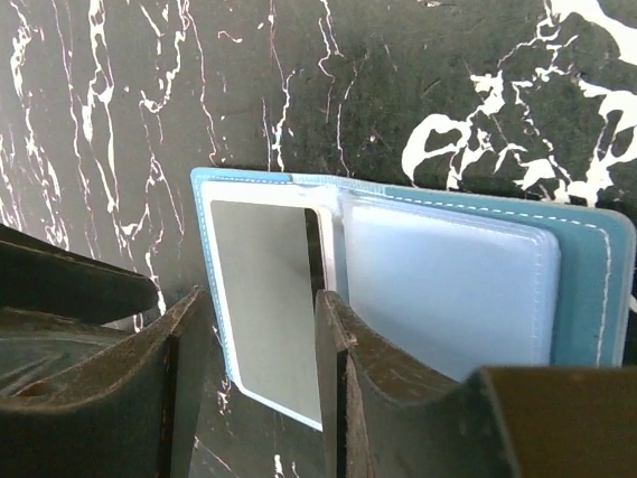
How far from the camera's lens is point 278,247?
169mm

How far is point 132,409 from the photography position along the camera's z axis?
0.231 ft

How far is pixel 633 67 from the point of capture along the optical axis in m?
0.098

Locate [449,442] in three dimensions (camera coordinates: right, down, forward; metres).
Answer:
(0.011, 0.018, 0.043)

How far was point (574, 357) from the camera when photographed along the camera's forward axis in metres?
0.112

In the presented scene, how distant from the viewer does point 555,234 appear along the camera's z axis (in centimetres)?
11.0

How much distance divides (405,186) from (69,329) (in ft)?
0.400

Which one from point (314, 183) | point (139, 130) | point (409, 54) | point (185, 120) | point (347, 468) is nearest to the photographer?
point (347, 468)

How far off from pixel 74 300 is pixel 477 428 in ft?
0.661

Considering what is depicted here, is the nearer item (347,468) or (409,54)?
(347,468)

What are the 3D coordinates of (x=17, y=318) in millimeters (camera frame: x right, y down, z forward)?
(-100, 26, 153)

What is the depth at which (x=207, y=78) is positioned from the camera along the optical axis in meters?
0.185

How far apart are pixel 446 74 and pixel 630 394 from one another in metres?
0.103

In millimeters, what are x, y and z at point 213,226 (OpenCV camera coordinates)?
(-42, -5, 190)

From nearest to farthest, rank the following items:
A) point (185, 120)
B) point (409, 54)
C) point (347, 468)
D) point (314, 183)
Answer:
point (347, 468) → point (409, 54) → point (314, 183) → point (185, 120)

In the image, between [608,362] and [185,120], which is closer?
[608,362]

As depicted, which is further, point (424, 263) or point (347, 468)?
point (424, 263)

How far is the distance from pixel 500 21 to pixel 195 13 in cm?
11.6

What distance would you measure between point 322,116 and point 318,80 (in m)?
0.011

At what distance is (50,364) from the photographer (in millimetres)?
163

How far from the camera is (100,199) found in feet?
0.948

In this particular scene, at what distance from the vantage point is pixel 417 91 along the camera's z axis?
129mm

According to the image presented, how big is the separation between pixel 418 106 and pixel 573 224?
1.90 inches
